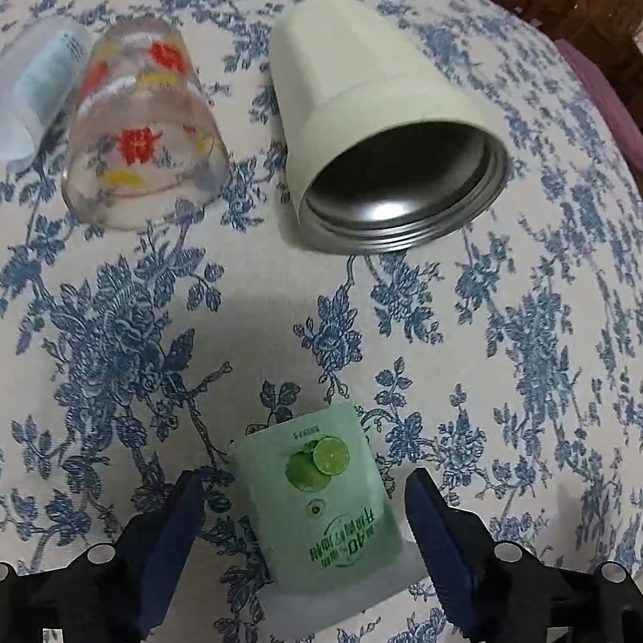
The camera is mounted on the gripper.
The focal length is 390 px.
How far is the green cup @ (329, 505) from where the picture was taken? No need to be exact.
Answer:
11 centimeters.
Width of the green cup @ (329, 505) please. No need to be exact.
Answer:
4 centimeters.
